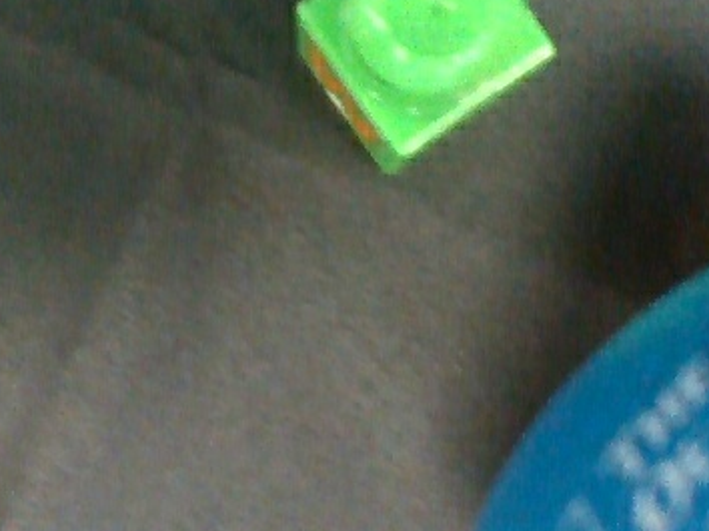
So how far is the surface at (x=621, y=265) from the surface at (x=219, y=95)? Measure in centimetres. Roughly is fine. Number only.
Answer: 9
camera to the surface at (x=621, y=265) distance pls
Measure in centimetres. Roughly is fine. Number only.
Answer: 24
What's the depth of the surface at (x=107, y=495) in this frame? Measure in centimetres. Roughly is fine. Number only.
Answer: 24
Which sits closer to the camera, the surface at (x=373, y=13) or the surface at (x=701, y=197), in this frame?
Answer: surface at (x=373, y=13)
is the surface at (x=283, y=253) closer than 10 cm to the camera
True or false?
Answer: false
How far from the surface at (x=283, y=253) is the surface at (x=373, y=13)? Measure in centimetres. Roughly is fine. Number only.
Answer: 7
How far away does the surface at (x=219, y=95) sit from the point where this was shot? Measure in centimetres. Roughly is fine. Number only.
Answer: 24
